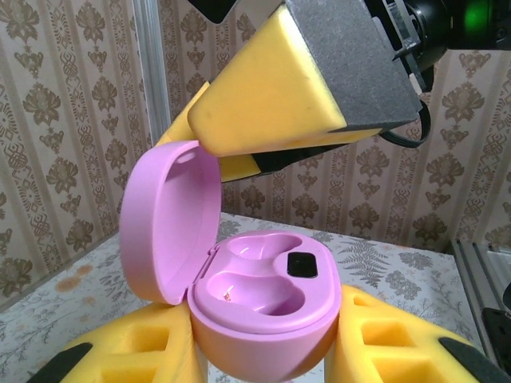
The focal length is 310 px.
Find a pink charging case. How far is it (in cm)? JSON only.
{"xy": [261, 290], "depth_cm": 8.7}
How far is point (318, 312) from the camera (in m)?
0.074
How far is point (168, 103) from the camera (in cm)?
80.0
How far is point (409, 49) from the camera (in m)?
0.115
